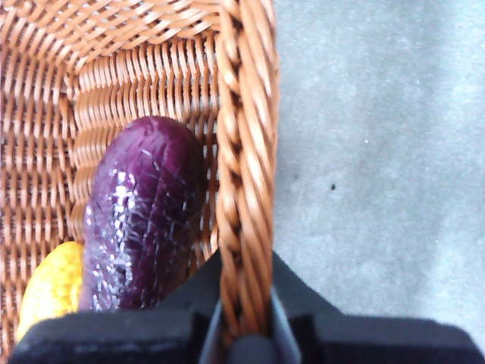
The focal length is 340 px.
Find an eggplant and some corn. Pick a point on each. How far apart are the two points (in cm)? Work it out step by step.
Eggplant: at (141, 220), depth ≈ 13.7 cm
Corn: at (49, 292), depth ≈ 18.4 cm
Difference across the image ≈ 7.8 cm
Depth difference = 18.4 - 13.7 = 4.7 cm
Total distance = sqrt(difference across the image^2 + depth difference^2) = sqrt(7.8^2 + 4.7^2) = 9.1 cm
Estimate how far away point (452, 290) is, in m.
0.177
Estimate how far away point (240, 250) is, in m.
0.090
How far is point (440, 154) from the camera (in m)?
0.187
